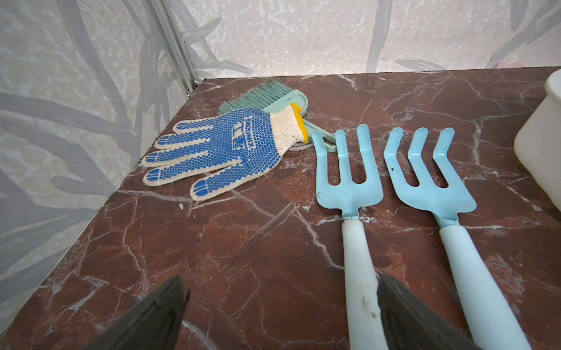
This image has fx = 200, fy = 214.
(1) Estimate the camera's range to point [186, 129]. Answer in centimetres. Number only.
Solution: 29.7
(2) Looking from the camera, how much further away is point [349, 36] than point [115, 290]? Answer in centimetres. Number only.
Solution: 19.0
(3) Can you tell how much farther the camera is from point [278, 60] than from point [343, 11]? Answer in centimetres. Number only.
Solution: 6.8
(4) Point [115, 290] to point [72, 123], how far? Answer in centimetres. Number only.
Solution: 21.7
